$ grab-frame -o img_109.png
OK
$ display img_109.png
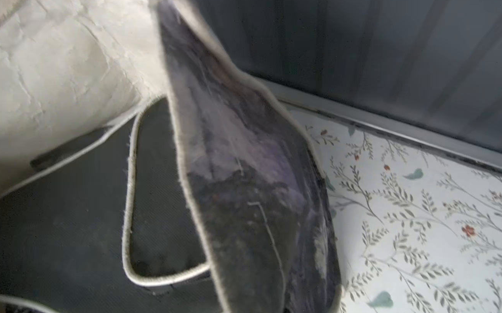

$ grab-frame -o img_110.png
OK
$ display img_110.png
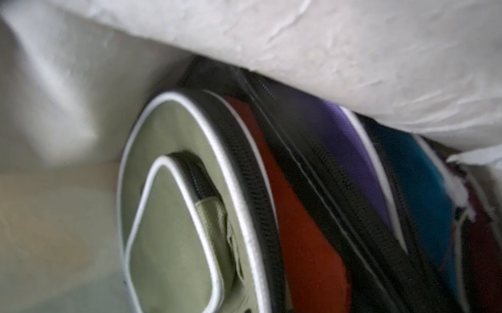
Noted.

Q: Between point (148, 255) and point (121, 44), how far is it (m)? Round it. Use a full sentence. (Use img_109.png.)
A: The Euclidean distance from point (121, 44) to point (148, 255) measures 0.16 m.
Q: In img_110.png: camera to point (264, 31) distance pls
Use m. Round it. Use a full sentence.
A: The z-distance from the camera to point (264, 31) is 0.07 m.
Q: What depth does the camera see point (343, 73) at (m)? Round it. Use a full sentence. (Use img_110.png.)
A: The depth at point (343, 73) is 0.08 m.
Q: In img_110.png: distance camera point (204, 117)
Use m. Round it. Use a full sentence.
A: In camera coordinates, point (204, 117) has a depth of 0.09 m.
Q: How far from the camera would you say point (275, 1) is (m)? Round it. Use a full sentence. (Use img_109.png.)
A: Measured from the camera, point (275, 1) is 0.31 m away.
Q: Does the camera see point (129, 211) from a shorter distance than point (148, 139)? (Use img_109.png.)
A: yes
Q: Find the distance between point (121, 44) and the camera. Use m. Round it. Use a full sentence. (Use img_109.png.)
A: Looking through the camera, point (121, 44) is about 0.23 m away.
